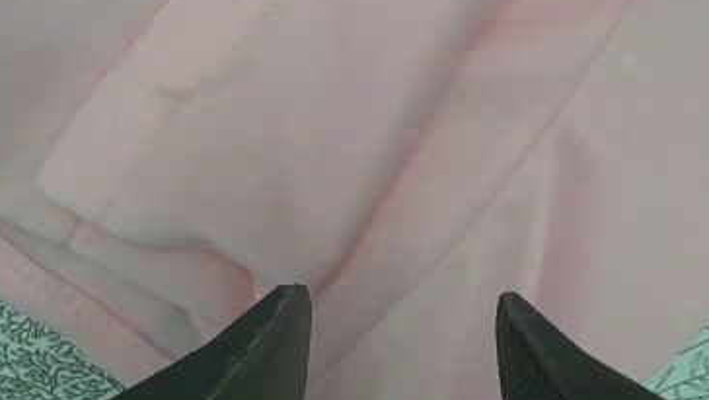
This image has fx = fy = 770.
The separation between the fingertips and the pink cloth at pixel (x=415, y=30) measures 72 millimetres.
